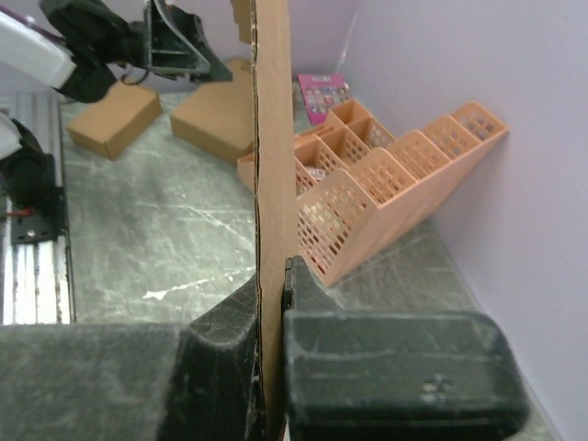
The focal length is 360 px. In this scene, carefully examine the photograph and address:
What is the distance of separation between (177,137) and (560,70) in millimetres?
720

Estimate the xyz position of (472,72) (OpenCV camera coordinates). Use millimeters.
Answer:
(312, -265, 651)

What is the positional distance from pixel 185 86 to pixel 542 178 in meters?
0.807

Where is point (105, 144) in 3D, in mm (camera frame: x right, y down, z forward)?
(-391, -146, 716)

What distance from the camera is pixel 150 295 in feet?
2.033

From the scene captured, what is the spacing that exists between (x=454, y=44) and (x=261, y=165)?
0.724m

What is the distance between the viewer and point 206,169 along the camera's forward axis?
2.573ft

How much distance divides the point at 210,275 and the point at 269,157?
0.597 metres

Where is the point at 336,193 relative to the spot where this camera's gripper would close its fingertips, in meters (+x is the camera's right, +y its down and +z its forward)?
(0.055, -0.052, 0.377)

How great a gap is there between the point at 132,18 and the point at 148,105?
174mm

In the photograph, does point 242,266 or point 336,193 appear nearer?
point 336,193

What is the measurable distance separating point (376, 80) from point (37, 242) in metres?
0.818

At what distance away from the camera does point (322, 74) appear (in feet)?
3.481

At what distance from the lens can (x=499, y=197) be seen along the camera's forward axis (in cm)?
65.2

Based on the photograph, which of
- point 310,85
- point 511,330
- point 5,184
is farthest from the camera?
point 310,85

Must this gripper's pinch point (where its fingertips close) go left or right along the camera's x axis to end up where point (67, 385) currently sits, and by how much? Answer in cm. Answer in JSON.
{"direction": "left", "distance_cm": 1.7}

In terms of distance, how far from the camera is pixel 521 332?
25.95 inches

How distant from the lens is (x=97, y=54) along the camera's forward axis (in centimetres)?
51.4

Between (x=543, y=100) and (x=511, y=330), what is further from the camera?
(x=511, y=330)

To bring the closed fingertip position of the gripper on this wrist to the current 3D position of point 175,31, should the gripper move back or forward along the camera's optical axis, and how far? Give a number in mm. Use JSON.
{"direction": "forward", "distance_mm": 328}

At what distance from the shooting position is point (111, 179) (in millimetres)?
727

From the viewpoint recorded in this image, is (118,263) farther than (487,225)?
No

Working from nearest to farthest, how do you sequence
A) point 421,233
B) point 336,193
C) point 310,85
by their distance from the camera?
point 336,193
point 421,233
point 310,85

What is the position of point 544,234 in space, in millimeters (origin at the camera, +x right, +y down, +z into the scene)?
(397, 27, 584)

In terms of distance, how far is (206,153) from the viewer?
2.645 feet

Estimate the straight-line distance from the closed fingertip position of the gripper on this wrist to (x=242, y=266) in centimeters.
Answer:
54.5

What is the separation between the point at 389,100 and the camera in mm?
886
